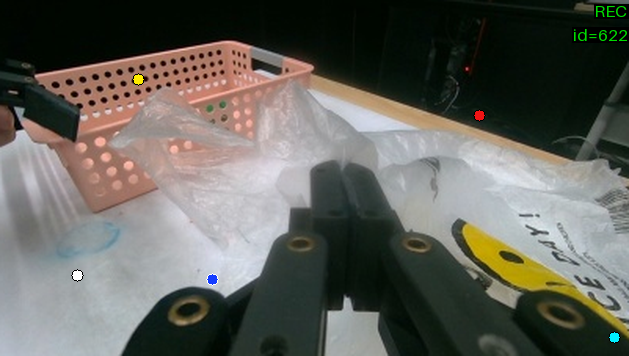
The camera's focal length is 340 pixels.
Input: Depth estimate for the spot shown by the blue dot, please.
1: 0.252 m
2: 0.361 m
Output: 1: 0.252 m
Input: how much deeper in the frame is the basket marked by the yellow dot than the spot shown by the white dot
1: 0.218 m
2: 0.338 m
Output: 1: 0.218 m
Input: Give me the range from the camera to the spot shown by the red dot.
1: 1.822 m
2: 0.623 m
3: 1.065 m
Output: 1: 1.822 m
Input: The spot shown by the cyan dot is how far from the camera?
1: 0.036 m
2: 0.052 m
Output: 2: 0.052 m
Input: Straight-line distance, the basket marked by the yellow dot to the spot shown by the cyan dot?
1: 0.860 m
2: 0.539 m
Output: 2: 0.539 m
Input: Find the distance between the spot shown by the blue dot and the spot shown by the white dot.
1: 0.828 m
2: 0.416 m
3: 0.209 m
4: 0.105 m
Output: 4: 0.105 m
